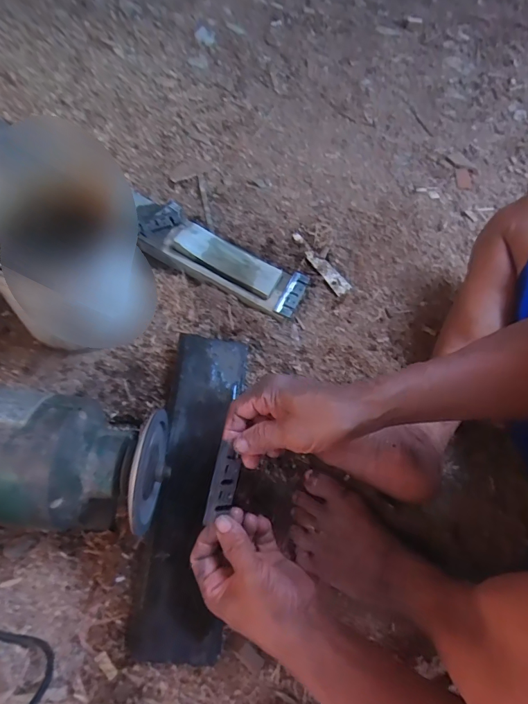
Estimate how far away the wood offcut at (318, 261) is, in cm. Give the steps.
Endpoints: (293, 233), (346, 293)
True size: about 13.9 cm
Size in pixels = sqrt((346 - 293)^2 + (293 - 233)^2) = 80 px
Focal length: about 410 px
Depth = focal length * true size / size in pixels = 410 * 13.9 / 80 = 71.2 cm
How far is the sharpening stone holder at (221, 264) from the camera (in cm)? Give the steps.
Endpoints: (136, 214), (299, 306)
True size: about 30.6 cm
Size in pixels = sqrt((299 - 136)^2 + (306 - 214)^2) = 187 px
Depth = focal length * true size / size in pixels = 410 * 30.6 / 187 = 67.1 cm
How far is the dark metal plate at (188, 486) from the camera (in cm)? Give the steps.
Endpoints: (204, 337), (171, 662)
True size: about 41.3 cm
Size in pixels = sqrt((204 - 171)^2 + (662 - 337)^2) = 327 px
Depth = focal length * true size / size in pixels = 410 * 41.3 / 327 = 51.8 cm
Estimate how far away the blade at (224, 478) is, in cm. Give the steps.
Endpoints: (225, 441), (205, 526)
True size: about 8.4 cm
Size in pixels = sqrt((225 - 205)^2 + (526 - 441)^2) = 87 px
Depth = focal length * true size / size in pixels = 410 * 8.4 / 87 = 39.6 cm
